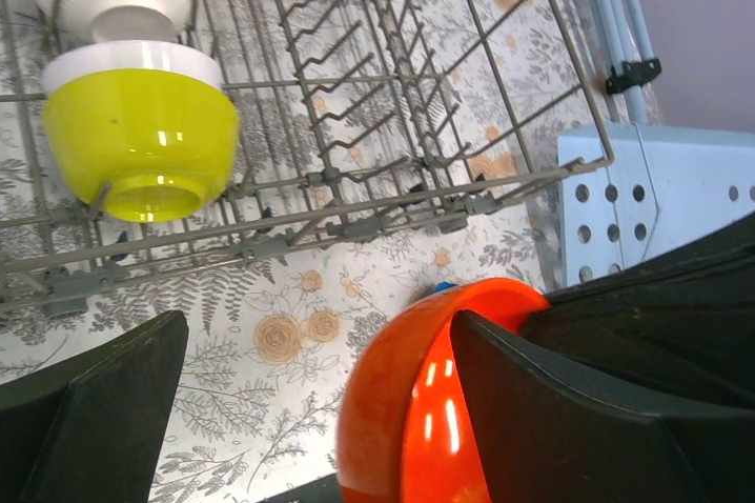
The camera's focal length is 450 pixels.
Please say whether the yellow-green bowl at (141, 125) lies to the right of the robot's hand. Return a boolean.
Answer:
false
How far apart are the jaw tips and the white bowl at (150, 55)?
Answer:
7.5 inches
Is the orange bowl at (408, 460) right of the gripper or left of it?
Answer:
right
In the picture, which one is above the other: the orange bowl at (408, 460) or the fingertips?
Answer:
the fingertips
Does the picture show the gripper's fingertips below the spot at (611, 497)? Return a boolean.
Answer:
false
